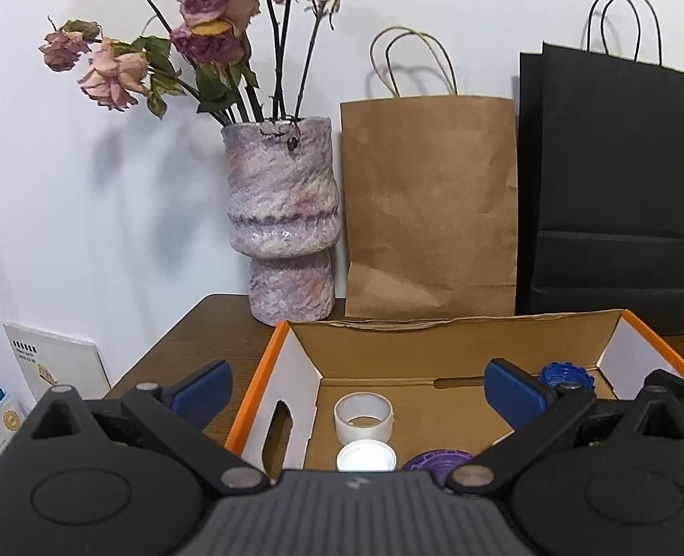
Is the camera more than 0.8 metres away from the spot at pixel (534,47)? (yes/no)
no
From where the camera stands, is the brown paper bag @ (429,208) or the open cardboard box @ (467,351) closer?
open cardboard box
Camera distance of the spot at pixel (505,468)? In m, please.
0.062
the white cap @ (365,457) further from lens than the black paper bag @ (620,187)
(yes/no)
no
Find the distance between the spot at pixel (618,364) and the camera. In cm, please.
29.8
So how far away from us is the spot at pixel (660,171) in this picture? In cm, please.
31.3
